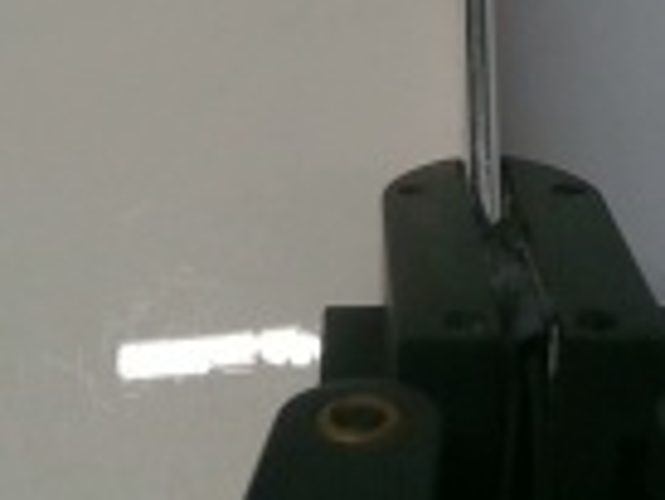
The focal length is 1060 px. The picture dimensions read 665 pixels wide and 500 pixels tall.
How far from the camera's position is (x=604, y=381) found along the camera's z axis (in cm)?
7.4

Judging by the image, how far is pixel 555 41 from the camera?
131mm

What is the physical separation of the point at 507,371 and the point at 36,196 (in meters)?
0.102

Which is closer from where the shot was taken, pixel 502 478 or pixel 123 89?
pixel 502 478

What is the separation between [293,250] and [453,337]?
0.177 ft

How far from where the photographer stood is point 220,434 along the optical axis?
0.403 ft

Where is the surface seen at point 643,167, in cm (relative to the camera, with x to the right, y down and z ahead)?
(3.6, -1.0, 12.1)

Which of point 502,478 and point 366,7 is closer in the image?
point 502,478

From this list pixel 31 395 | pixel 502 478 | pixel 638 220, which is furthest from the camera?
pixel 31 395

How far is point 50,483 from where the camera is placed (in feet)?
0.442

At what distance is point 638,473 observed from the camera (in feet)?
0.243

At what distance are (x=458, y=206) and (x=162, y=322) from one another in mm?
53

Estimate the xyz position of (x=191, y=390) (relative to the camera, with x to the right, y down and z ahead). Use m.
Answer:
(-0.017, 0.017, 0.128)

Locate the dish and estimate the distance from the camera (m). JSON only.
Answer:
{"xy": [70, 264], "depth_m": 0.149}

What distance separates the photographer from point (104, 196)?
5.92 inches

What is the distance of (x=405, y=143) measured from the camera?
12.2 centimetres

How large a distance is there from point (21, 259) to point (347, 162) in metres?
0.055

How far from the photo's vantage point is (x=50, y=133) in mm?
163
